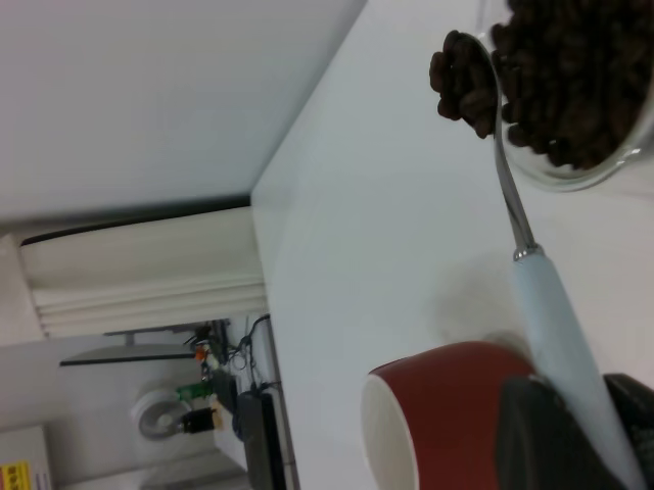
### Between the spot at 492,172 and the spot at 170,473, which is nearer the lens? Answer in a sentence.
The closer one is the spot at 492,172.

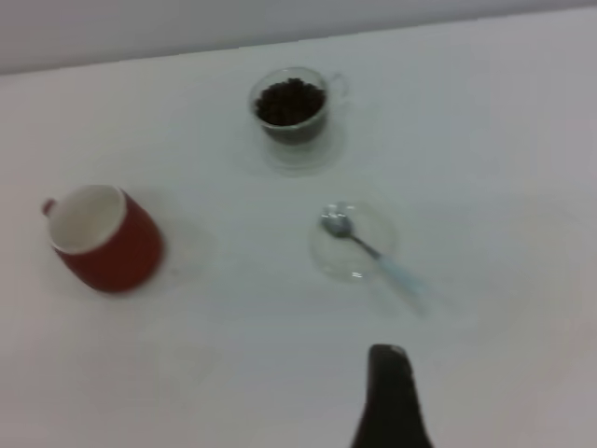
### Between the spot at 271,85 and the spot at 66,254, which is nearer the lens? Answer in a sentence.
The closer one is the spot at 66,254.

